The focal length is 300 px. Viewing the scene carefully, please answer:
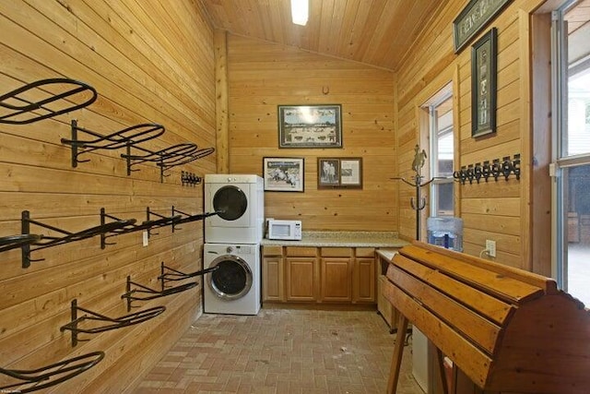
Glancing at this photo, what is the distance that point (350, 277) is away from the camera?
12.2 feet

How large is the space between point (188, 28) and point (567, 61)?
3283 millimetres

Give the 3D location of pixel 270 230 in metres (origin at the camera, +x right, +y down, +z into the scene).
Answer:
(-0.32, 0.44, 3.96)

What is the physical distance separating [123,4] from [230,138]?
2.36 meters

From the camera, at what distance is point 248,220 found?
361cm

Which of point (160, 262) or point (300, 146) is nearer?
point (160, 262)

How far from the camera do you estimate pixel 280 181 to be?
431cm

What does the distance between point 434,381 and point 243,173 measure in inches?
129

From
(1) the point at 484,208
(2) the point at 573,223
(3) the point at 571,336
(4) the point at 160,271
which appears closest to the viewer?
(3) the point at 571,336

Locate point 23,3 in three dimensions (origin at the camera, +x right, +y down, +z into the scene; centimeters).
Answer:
(-117, -83, 128)

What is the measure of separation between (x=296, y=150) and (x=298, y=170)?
0.28 meters

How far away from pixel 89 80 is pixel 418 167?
2.70 meters

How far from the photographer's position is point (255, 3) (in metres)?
3.43

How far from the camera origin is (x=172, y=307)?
2887mm

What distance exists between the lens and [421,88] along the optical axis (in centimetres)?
334

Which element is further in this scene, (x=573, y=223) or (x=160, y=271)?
(x=160, y=271)

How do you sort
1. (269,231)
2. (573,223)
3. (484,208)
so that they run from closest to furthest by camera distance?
(573,223)
(484,208)
(269,231)

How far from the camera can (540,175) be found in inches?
66.2

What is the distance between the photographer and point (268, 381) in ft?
7.64

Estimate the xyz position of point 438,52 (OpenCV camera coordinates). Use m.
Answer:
(1.40, -1.41, 2.90)

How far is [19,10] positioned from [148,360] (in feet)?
7.93

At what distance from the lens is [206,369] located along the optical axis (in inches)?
98.0

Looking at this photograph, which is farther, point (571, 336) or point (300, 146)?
point (300, 146)
